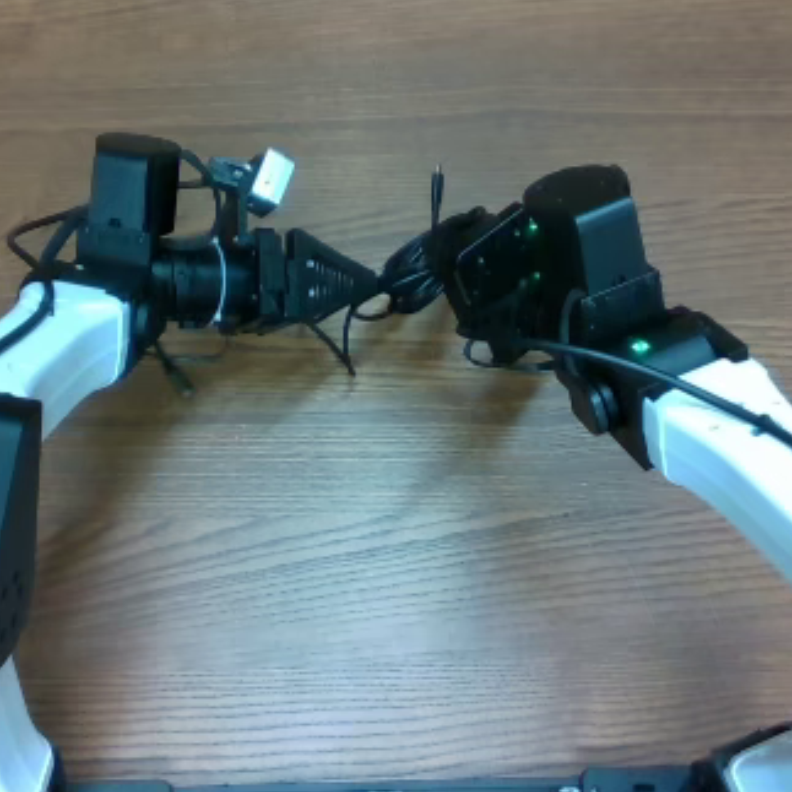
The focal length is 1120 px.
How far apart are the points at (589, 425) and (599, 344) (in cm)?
5.1
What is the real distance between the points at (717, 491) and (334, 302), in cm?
32.9
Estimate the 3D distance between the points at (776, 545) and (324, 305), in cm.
37.1
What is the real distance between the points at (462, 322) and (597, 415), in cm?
18.5
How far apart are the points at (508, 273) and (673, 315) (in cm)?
11.8
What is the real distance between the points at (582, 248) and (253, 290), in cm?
24.9
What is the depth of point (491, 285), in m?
0.745
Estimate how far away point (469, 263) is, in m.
0.739
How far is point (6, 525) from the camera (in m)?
0.484
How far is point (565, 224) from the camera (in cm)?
63.6
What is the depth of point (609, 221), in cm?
61.9
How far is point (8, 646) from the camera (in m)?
0.518
